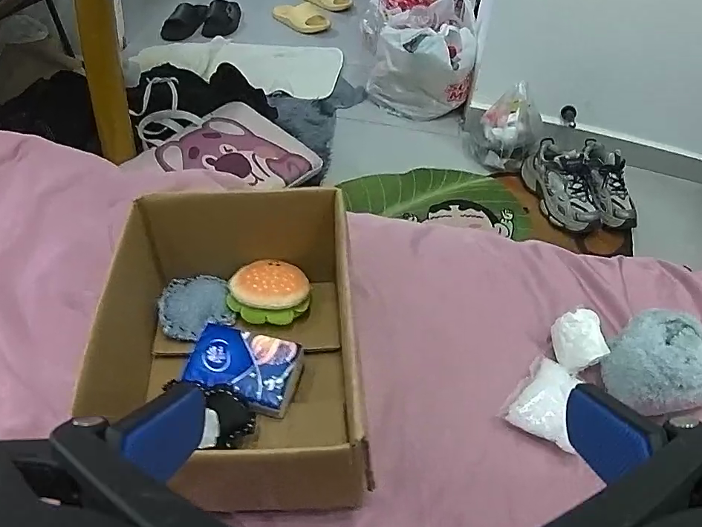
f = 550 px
**Question:** To move the plush hamburger located at [267, 292] onto the spot of the grey-blue fluffy plush located at [663, 363] by the shortest path, which way does it go in the image, right or left?
**Answer:** Right

**Question:** A hand sweeping in sideways from the left side of the frame would come level with which one first, the grey-blue fluffy plush located at [663, 363] or the blue tissue packet located at [258, 366]?
**Answer:** The blue tissue packet

